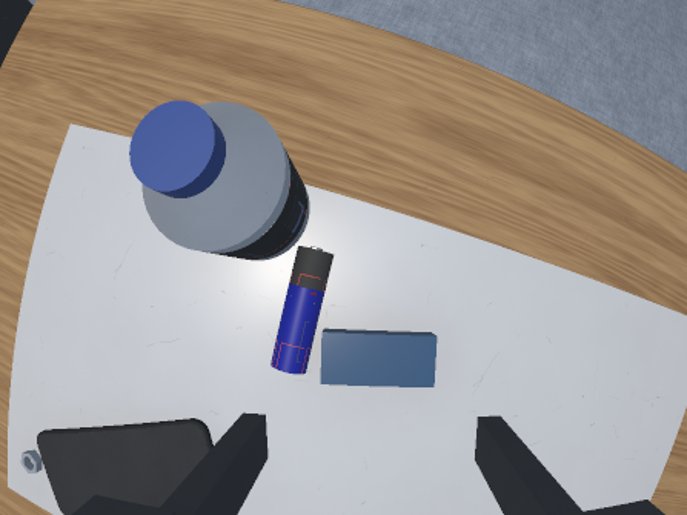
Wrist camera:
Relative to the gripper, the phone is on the left.
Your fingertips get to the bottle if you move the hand 5cm left, 8cm up and 1cm forward.
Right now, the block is 11cm from the gripper tips.
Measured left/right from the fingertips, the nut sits 26cm left.
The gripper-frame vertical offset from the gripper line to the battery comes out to 3cm up.
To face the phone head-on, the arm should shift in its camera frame down.
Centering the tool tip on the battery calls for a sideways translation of 4cm left.
